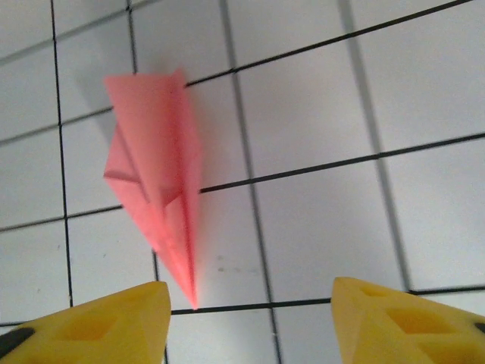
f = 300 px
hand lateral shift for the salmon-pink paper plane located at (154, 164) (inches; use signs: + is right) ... -3
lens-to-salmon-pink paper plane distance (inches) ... 9
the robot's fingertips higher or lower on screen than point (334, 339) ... higher
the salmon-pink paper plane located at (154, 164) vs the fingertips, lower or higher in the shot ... higher
